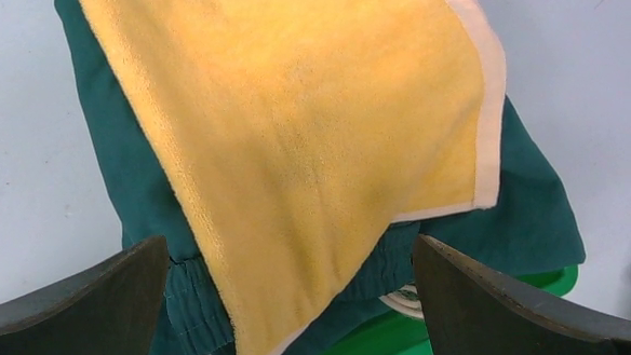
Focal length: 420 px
**Comparing the dark green garment near (526, 234) with the green tray near (391, 342), which one lies farther from the fingertips of the gripper?**
the dark green garment

**Straight-line distance from the fingertips of the gripper to the yellow towel near (312, 81): at most 30 centimetres?**
yep

